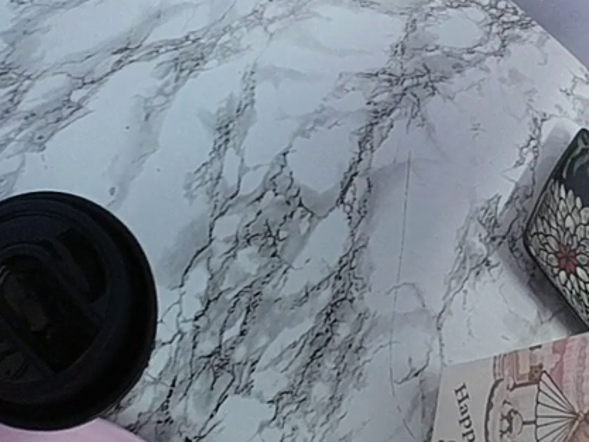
Q1. How far away from the viewer does point (201, 206) sit?
A1. 30.3 cm

Q2. What's the camera's distance to point (161, 99)?
A2. 32.8 cm

Q3. Out of point (50, 3) and point (134, 314), which is closer in?
A3. point (134, 314)

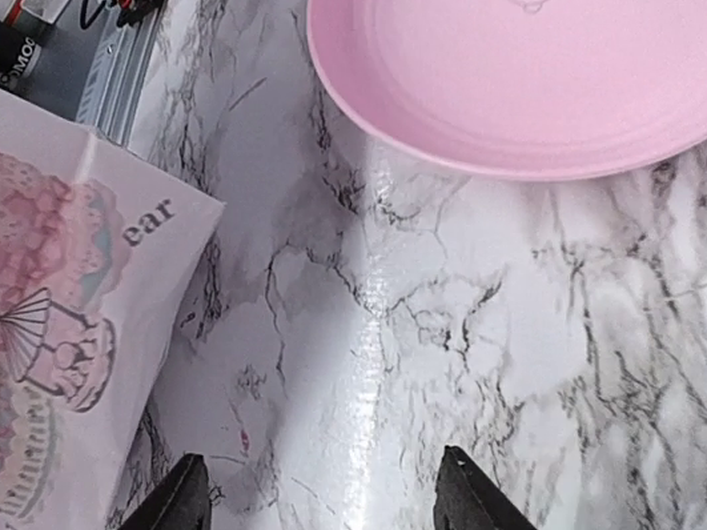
Q4. How far away from the viewer does point (611, 420) sit?
A4. 11.9 cm

Q5. What's the camera's distance to point (204, 345)?
A5. 21.2 cm

Q6. Out of point (45, 228) and point (414, 264), which is closer in?
A6. point (45, 228)

